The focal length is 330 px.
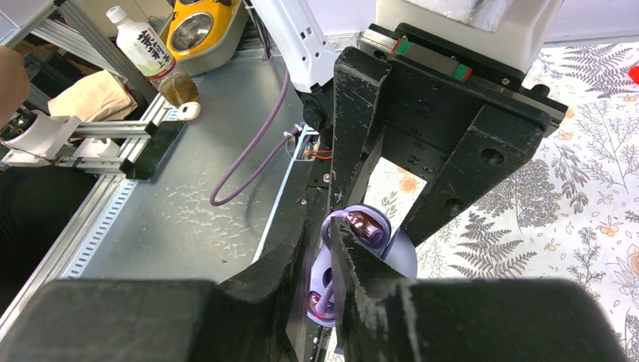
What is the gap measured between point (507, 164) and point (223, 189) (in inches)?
21.10

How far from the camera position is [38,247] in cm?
68.5

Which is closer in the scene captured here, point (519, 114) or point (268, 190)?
point (519, 114)

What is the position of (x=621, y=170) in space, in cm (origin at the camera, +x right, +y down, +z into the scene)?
(38.2, -1.9, 41.2)

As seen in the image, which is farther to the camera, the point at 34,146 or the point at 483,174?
the point at 34,146

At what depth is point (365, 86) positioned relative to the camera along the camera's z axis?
12.6cm

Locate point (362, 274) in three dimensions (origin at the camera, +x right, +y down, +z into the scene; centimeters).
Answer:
(1.0, 2.2, 8.1)

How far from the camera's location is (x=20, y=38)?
1.48 metres

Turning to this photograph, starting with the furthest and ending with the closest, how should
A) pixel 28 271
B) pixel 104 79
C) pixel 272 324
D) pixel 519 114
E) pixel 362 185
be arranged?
pixel 104 79, pixel 28 271, pixel 362 185, pixel 519 114, pixel 272 324

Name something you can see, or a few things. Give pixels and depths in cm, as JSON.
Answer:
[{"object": "bottle", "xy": [144, 45], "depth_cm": 63.4}]

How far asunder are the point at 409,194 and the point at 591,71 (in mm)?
350

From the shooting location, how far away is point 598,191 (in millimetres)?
406

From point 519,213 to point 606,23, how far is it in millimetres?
447

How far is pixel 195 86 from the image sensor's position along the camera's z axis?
2.506ft

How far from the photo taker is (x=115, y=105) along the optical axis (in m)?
1.15

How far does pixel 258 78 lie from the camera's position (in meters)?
0.75

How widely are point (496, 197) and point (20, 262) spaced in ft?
2.99

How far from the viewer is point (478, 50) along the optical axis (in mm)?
120
